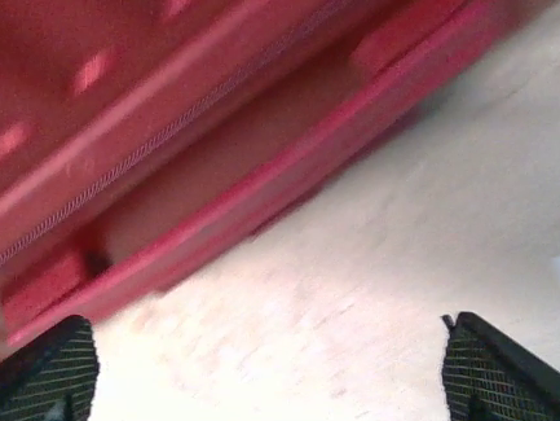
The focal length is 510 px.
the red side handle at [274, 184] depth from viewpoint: 19.1 cm
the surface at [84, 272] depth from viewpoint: 20.4 cm
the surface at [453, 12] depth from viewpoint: 16.6 cm
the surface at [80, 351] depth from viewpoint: 9.1 cm
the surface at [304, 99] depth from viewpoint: 17.7 cm
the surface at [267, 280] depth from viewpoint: 26.7 cm
